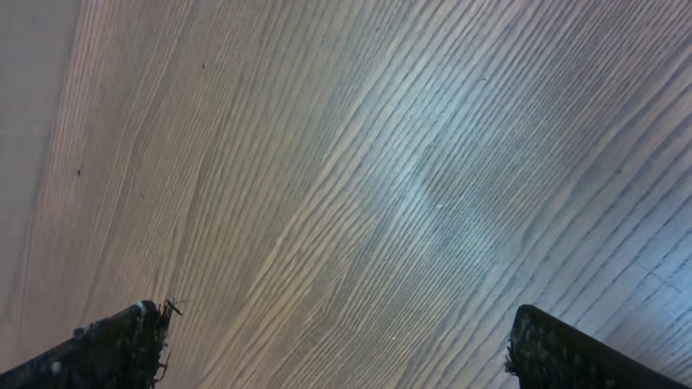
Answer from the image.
Prompt: So how far away from us is the spot at x=318, y=228 in this picture? Reply in plain English.
Response: 32.6 centimeters, roughly.

Prompt: what depth is the spot at x=418, y=31 at
Reply in plain English.
Response: Somewhere near 26.8 centimeters.

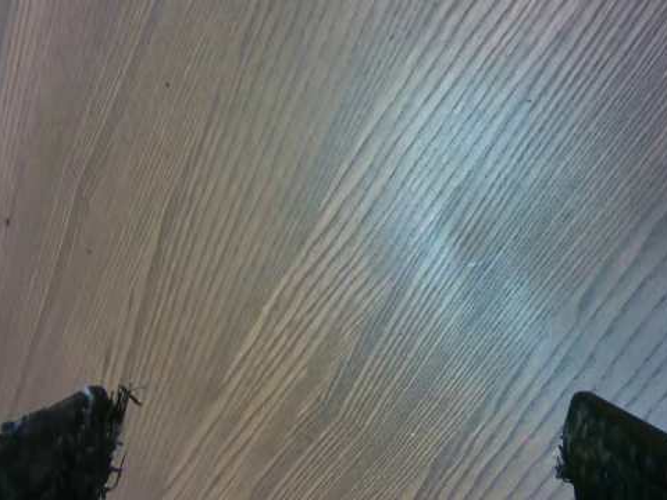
Prompt: So how far away from us is the spot at x=450, y=111 in this picture? Reply in plain English.
Response: 26.9 centimeters, roughly.

Prompt: what depth is the spot at x=128, y=420 at
Reply in plain English.
Response: Somewhere near 43.6 centimeters.

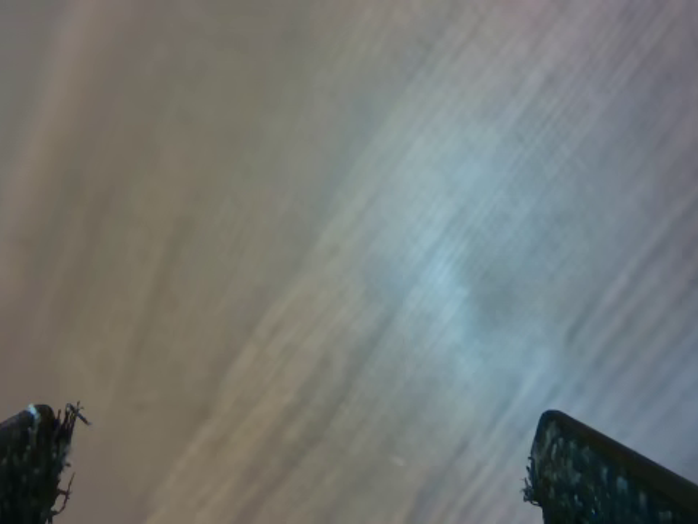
Prompt: So how far away from us is the spot at x=15, y=382 in this picture? Reply in plain English.
Response: 50.4 centimeters, roughly.

Prompt: what depth is the spot at x=268, y=118 at
Reply in plain English.
Response: Somewhere near 35.4 centimeters.

